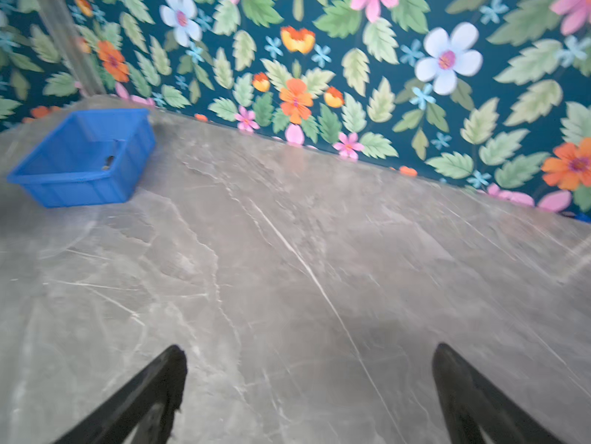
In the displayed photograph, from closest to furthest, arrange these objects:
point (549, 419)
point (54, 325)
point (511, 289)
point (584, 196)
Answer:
point (549, 419) < point (54, 325) < point (511, 289) < point (584, 196)

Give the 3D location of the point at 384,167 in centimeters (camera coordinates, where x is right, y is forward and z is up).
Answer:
(17.9, 49.1, 10.2)

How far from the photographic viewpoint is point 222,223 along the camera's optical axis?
0.378m

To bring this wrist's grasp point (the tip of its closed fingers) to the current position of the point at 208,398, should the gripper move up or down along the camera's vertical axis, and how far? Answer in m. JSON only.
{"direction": "down", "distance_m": 0.104}

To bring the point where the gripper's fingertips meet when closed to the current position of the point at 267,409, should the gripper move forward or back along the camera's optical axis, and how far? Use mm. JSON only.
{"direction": "forward", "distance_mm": 136}

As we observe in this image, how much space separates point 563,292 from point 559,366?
10.5cm

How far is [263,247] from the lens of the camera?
0.350 meters

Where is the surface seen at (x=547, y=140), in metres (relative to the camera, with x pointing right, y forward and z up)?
(0.396, 0.375, 0.121)

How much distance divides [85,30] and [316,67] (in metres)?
0.591

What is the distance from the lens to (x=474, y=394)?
6.6 cm

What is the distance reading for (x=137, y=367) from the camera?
25.3 centimetres

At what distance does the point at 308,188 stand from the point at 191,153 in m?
0.250

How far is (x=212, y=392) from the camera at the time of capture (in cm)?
24.0

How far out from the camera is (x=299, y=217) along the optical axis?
390 millimetres

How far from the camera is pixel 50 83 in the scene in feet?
2.038

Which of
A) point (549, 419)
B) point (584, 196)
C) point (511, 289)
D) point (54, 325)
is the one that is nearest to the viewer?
point (549, 419)

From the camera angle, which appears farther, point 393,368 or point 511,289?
point 511,289

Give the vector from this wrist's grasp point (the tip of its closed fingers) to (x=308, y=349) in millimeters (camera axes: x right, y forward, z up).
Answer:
(13, 169, -77)

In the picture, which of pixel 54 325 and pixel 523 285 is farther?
pixel 523 285

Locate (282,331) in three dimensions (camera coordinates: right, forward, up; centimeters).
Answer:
(-1.3, 27.6, -11.1)

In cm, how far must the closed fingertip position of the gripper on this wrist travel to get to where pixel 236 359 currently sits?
19.2

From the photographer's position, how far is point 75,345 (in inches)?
10.47

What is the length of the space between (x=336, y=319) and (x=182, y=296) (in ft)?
0.598

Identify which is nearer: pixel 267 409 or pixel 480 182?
pixel 267 409

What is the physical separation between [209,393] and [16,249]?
1.077 ft

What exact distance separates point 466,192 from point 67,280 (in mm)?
609

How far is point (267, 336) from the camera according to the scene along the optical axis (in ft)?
0.894
